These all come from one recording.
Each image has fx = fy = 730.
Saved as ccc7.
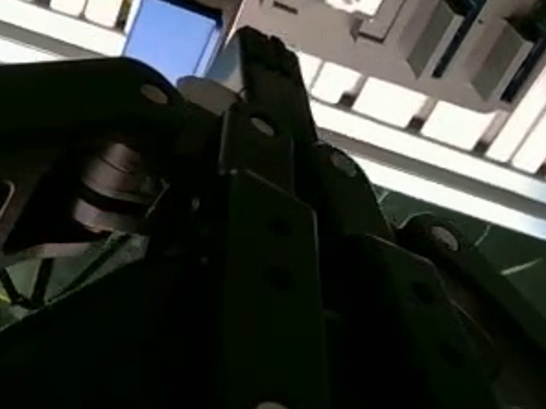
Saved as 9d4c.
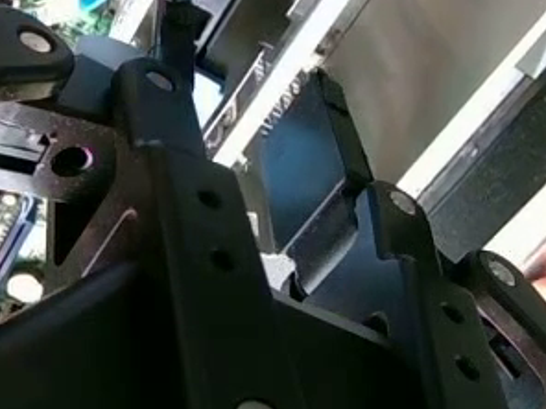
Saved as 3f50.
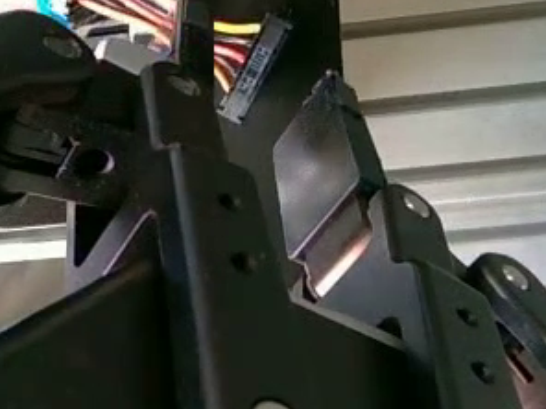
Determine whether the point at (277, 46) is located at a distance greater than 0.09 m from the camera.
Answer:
Yes.
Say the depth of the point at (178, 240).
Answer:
0.083 m.
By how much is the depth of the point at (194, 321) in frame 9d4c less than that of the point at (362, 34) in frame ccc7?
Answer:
0.262 m.
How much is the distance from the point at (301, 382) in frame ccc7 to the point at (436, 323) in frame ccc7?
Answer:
0.025 m.
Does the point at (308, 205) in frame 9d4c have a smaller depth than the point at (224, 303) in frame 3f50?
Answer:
No.
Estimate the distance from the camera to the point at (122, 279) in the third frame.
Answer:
0.082 m.
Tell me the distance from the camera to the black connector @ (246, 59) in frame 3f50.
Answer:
0.153 m.
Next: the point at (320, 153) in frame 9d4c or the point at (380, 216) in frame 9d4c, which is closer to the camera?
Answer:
The point at (380, 216) in frame 9d4c.
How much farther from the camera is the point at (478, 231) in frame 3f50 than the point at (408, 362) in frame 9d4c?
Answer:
0.308 m.
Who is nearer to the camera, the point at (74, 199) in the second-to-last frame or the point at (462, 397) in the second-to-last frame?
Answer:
The point at (462, 397) in the second-to-last frame.
